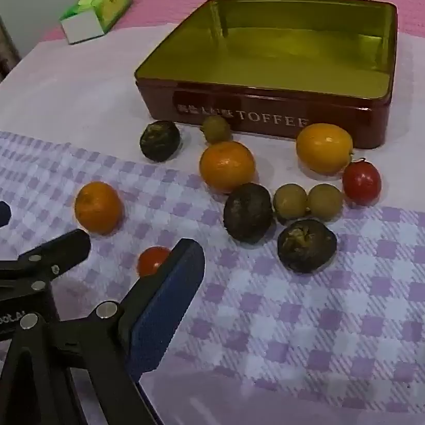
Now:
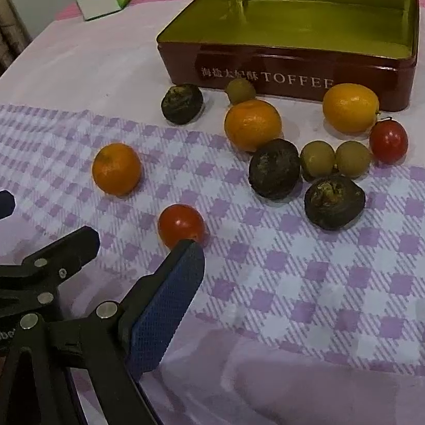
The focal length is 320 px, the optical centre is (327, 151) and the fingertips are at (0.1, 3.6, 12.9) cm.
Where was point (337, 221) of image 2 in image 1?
[309, 264]
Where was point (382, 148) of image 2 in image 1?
[355, 189]
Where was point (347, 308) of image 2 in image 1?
[318, 348]
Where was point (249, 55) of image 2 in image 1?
[225, 93]
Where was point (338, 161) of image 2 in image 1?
[310, 204]
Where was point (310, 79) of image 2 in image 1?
[284, 118]
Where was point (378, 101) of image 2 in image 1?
[352, 140]
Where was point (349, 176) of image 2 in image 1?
[321, 219]
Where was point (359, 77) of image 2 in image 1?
[333, 115]
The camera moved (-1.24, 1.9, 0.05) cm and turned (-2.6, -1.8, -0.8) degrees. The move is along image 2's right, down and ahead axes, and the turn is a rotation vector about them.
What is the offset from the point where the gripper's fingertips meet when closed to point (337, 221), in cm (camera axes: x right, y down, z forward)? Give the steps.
In image 1: (309, 264)
Lens distortion: too large to triangulate
Depth ≈ 18.6 cm
Right of the camera = (x - centre x) × depth / focal length = (337 - 327) × 18.6 / 320 = 0.6 cm
Down from the camera = (y - centre y) × depth / focal length = (221 - 151) × 18.6 / 320 = 4.1 cm
From the fingertips = (right, down, depth) - fingertips = (0.6, 4.1, 18.6) - (0.1, 3.6, 12.9) = (0.5, 0.5, 5.7) cm
Between the fingers? no
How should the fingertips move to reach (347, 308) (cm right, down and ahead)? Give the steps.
In image 1: (318, 348)
Lens distortion: too large to triangulate
Depth ≈ 16.5 cm
Right of the camera ≈ 1.1 cm
Down from the camera ≈ 8.9 cm
From the fingertips = (right, down, depth) - fingertips = (1.1, 8.9, 16.5) - (0.1, 3.6, 12.9) = (1.0, 5.3, 3.6) cm
Between the fingers? no
